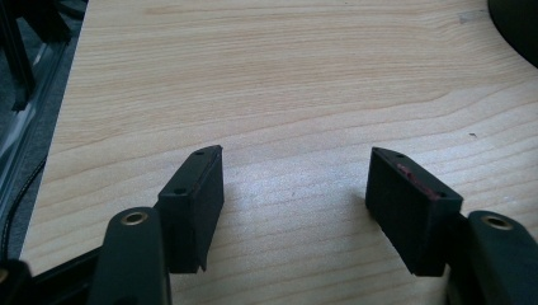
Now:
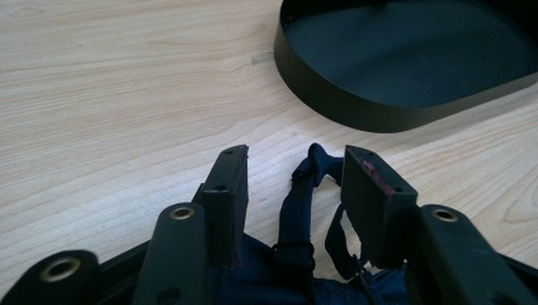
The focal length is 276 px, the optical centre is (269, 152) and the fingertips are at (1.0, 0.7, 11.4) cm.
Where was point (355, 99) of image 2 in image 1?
out of view
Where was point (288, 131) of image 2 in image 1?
[531, 110]
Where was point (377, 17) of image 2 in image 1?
out of view
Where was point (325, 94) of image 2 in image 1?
out of view
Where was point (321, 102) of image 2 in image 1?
out of view
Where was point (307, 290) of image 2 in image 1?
out of view
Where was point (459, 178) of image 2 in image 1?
out of view
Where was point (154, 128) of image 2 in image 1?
[345, 85]
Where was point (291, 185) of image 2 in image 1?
out of view
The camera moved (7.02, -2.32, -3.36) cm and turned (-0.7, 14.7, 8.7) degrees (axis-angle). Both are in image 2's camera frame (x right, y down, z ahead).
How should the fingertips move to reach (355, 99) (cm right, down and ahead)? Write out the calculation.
Same point in image 1: out of view, so can't triangulate
Depth ~ 17.6 cm
Right of the camera = (x - centre x) * depth / focal length = (355 - 269) * 17.6 / 276 = 5.5 cm
Down from the camera = (y - centre y) * depth / focal length = (99 - 152) * 17.6 / 276 = -3.4 cm
Offset = (right, down, depth) - fingertips = (5.5, -3.4, 17.6) - (1.0, 0.7, 11.4) = (4.5, -4.1, 6.2) cm
Between the fingers? no
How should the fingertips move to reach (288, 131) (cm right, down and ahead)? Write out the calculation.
Same point in image 1: (531, 110)
Lens distortion: small
With the camera's turn undone = (531, 110) rotated by (0.7, -14.7, -8.7) degrees = (414, 86)
Shift in x = 414 - 288 = 126 px
Pixels from centre = 414 - 269 = 145 px
Depth = (focal length * move right - pixels from centre * move ahead) / shift = (276 * 7.02 - 145 * (-3.36)) / 126 = (1937.52 - (-487.2)) / 126 = 2424.72 / 126 = 19.2 cm
Right of the camera = (x - centre x) * depth / focal length = (288 - 269) * 19.2 / 276 = 1.3 cm
Down from the camera = (y - centre y) * depth / focal length = (131 - 152) * 19.2 / 276 = -1.5 cm
Offset = (right, down, depth) - fingertips = (1.3, -1.5, 19.2) - (1.0, 0.7, 11.4) = (0.3, -2.2, 7.8) cm
Between the fingers? no
